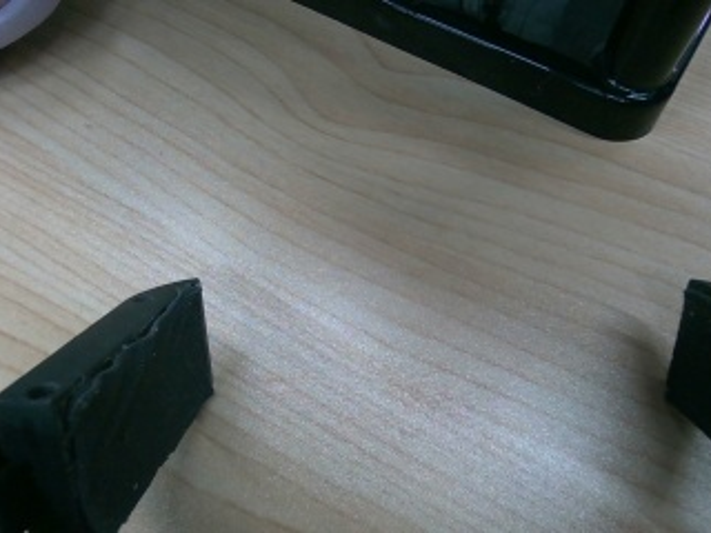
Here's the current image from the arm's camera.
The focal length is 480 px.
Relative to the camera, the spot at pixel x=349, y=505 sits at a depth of 8.8 centimeters.
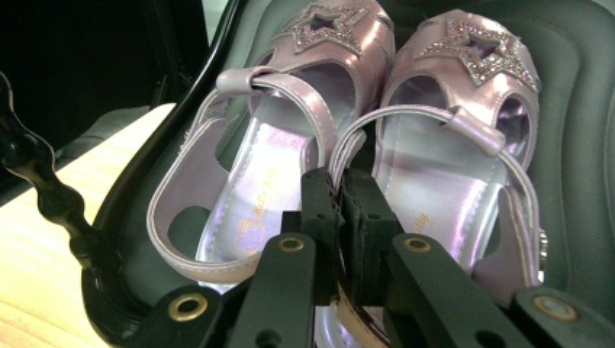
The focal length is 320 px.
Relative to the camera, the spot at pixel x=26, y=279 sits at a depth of 27.6 centimeters.
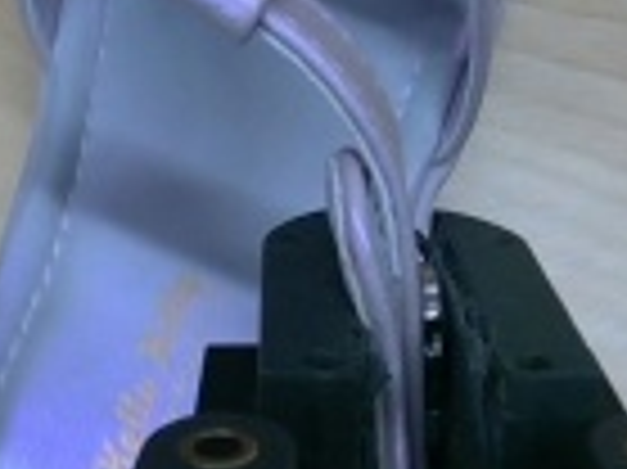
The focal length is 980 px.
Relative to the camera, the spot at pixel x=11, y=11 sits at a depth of 16.6 centimeters.
